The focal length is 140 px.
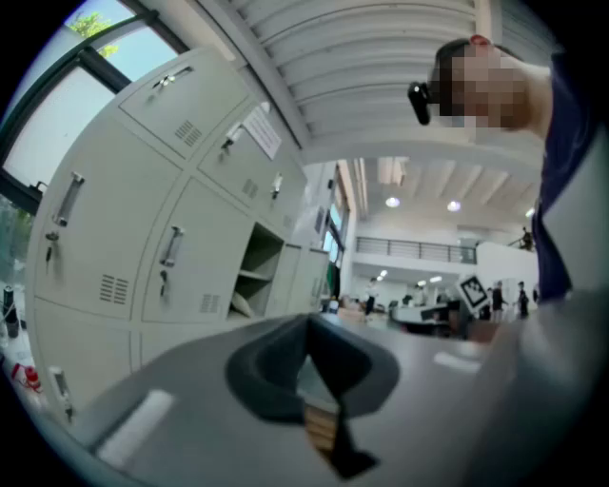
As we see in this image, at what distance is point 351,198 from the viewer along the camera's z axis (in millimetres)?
5548

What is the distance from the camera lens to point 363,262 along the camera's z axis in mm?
6061

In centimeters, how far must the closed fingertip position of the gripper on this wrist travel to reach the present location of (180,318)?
46.2

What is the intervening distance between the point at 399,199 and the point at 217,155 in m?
6.97

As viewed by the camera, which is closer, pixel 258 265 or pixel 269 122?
pixel 269 122

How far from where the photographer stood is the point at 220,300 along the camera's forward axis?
0.45 m

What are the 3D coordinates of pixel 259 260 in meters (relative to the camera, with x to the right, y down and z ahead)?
(-0.292, 0.103, 0.880)

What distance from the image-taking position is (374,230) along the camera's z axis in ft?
20.45

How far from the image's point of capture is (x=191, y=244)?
0.35 meters

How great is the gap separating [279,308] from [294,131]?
179.7cm

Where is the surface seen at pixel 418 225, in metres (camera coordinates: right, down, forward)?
(4.997, -0.805, 5.390)

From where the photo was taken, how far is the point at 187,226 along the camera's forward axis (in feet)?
1.11

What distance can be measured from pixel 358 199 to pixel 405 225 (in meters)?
2.49

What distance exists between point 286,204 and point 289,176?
161mm

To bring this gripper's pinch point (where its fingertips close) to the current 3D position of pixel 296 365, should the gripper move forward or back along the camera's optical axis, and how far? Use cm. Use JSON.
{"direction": "back", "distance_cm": 2.9}

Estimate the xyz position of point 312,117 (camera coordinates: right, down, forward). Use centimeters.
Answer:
(8.4, -149.8, 136.9)

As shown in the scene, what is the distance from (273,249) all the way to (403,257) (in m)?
6.36

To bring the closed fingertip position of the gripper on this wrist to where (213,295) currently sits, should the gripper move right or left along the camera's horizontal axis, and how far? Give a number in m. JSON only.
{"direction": "left", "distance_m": 0.320}

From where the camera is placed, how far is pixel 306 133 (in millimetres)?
1509

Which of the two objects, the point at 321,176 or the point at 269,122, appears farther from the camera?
the point at 321,176

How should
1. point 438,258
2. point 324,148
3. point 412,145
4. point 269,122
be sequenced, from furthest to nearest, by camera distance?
point 438,258 → point 324,148 → point 412,145 → point 269,122

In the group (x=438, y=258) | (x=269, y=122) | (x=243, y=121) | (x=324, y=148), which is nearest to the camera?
(x=243, y=121)

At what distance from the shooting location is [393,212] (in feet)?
19.45

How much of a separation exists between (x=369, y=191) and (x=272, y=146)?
5995mm

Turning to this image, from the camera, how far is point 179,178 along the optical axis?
0.29 meters

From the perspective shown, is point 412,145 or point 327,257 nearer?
point 327,257

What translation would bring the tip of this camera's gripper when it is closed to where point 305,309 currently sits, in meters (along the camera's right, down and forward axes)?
(-0.006, 0.276, 0.570)
